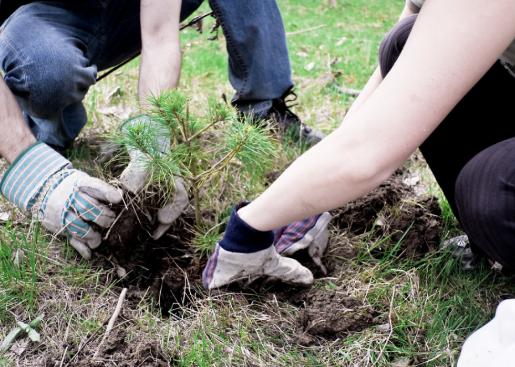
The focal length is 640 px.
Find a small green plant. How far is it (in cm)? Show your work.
Position in the image: (197, 144)
Edges: (116, 135), (274, 155)
Apparent size = sqrt((274 - 116)^2 + (155 - 135)^2) = 159 px
Actual size ≈ 28.4 cm
Depth = focal length * actual size / apparent size = 640 * 28.4 / 159 = 114.3 cm
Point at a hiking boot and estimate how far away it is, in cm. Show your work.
Position in the image: (282, 118)
Edges: (233, 101), (323, 137)
Apparent size = sqrt((323 - 233)^2 + (137 - 101)^2) = 97 px
Actual size ≈ 24.8 cm
Depth = focal length * actual size / apparent size = 640 * 24.8 / 97 = 163.6 cm
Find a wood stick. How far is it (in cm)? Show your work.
Position in the image: (112, 321)
Edges: (94, 360), (126, 289)
Apparent size = sqrt((126 - 94)^2 + (360 - 289)^2) = 78 px
Actual size ≈ 13.4 cm
Depth = focal length * actual size / apparent size = 640 * 13.4 / 78 = 109.9 cm
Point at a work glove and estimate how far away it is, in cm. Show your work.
Position in the image: (142, 171)
Edges: (135, 116), (168, 228)
Apparent size = sqrt((168 - 135)^2 + (228 - 116)^2) = 117 px
Actual size ≈ 21.3 cm
Depth = focal length * actual size / apparent size = 640 * 21.3 / 117 = 116.5 cm
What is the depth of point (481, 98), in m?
1.09
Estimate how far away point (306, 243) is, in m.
1.19
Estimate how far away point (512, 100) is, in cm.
106.9
